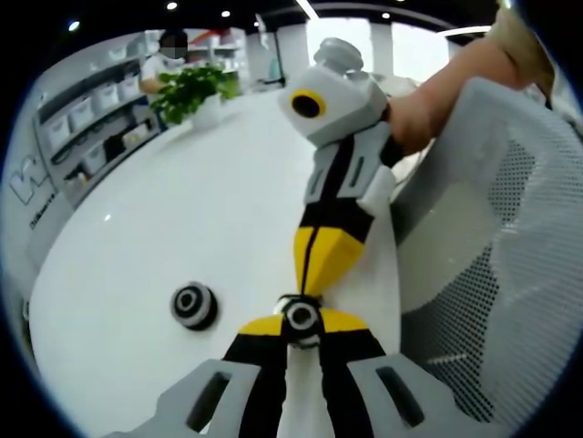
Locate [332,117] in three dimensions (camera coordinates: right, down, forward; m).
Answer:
(0.026, -0.080, 0.128)

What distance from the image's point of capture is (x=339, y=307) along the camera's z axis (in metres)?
0.141

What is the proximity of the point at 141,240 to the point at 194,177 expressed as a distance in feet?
0.537

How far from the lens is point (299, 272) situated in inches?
5.22

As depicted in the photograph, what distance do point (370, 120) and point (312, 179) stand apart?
7.1cm

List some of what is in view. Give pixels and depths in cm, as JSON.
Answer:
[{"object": "small metal wheel", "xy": [301, 318], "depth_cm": 12.4}]

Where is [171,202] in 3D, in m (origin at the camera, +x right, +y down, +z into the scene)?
(-0.218, -0.038, 0.283)

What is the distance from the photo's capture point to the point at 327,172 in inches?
6.02

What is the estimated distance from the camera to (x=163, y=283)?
17.0cm

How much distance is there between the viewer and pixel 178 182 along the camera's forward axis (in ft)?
1.084

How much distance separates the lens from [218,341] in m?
0.127

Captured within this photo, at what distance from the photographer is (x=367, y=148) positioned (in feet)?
0.399

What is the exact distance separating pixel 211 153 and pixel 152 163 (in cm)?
28.2

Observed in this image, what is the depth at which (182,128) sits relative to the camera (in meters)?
0.823

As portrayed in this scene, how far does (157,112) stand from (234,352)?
1651mm

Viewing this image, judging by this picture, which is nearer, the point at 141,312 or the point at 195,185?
the point at 141,312

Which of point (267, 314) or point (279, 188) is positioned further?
point (279, 188)

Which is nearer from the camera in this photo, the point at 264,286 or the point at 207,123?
the point at 264,286
